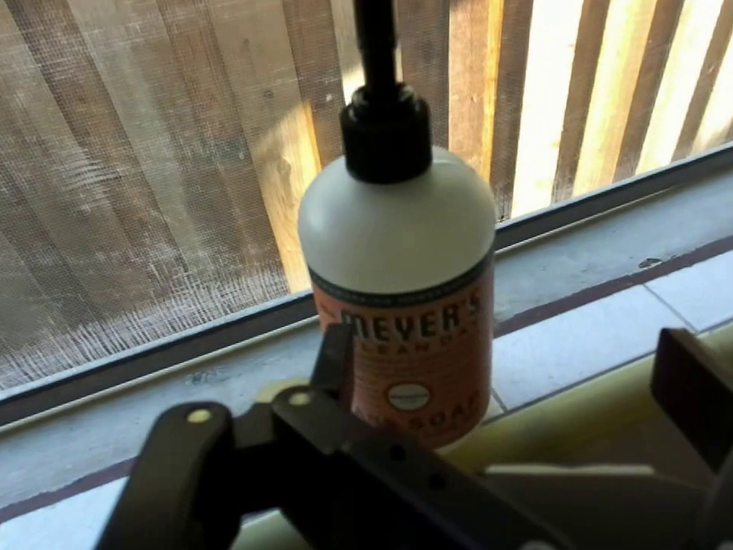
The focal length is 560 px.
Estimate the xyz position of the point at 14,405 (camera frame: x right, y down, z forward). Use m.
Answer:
(-0.204, 0.076, 0.336)

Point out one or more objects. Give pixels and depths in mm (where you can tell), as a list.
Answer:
- black pump [387, 134]: 160 mm
- window sill [573, 267]
- pump soap bottle [398, 252]: 168 mm

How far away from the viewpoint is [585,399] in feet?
0.84

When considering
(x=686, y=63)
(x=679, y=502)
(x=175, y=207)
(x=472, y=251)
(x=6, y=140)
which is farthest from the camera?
(x=686, y=63)

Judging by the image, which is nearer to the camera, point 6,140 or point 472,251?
point 472,251

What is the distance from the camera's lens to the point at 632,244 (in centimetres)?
39.4

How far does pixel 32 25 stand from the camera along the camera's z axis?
23.4 cm

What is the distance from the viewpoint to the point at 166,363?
35.7cm

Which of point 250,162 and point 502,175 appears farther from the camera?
point 502,175

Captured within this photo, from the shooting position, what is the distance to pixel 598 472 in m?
0.09

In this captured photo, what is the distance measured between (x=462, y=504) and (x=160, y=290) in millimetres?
285

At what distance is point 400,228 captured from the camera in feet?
0.55

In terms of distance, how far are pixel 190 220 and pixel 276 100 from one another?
0.08 meters

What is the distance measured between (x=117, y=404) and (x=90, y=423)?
0.057 feet

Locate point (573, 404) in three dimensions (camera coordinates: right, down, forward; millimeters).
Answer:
(96, 60, 254)

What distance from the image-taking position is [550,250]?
400 millimetres

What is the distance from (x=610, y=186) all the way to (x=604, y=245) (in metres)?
0.06

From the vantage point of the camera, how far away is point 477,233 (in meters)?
0.17
